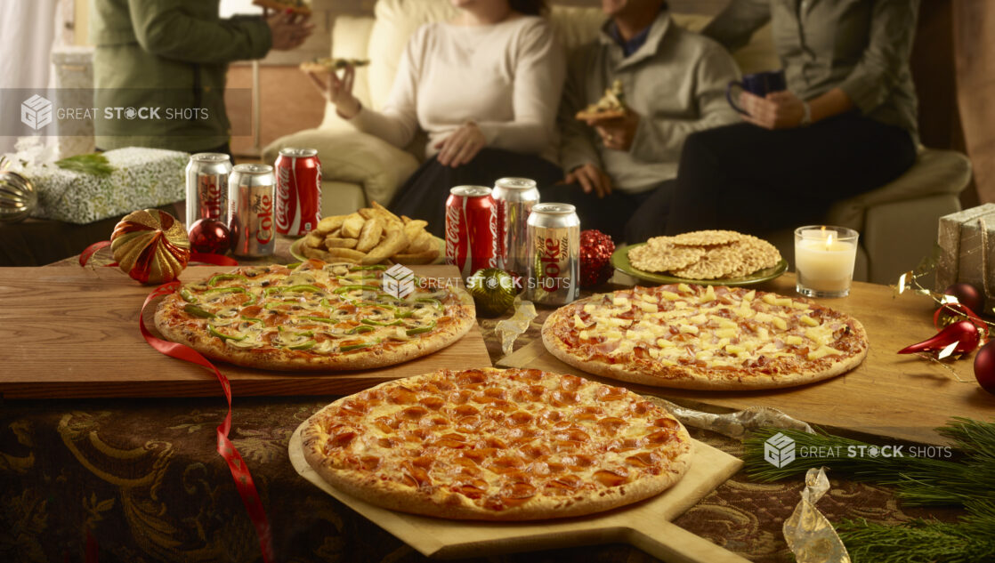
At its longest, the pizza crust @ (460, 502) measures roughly 1.1ft.
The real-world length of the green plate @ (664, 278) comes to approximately 0.7ft.
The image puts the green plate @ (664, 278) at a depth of 5.8ft.
